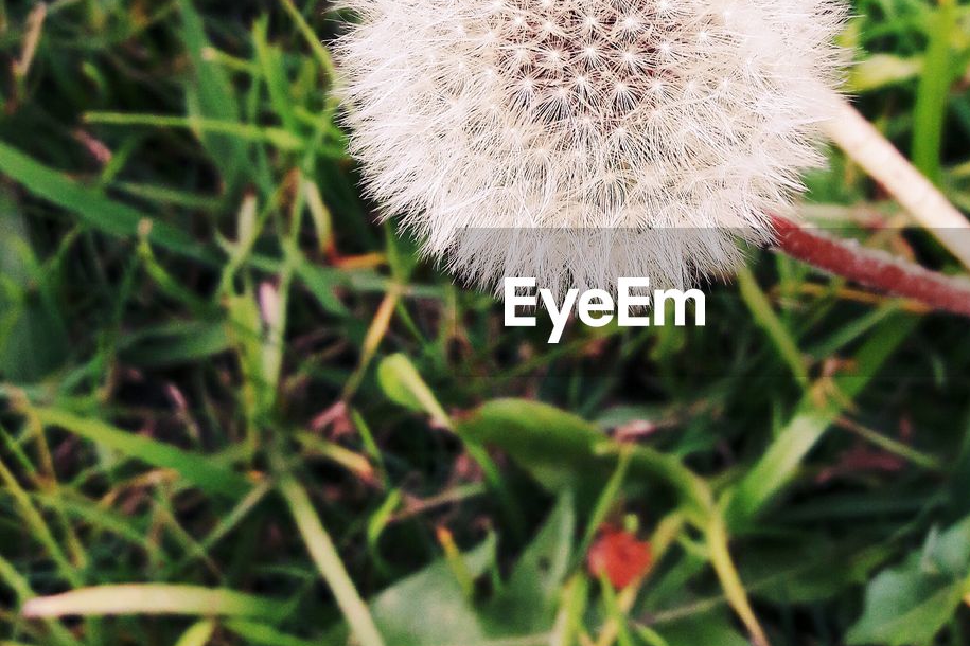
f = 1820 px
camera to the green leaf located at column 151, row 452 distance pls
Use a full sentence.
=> The green leaf located at column 151, row 452 appears at a camera distance of 20.0 centimetres.
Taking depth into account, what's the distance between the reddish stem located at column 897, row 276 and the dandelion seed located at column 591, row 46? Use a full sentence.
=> The distance separating the reddish stem located at column 897, row 276 and the dandelion seed located at column 591, row 46 is roughly 4.2 centimetres.
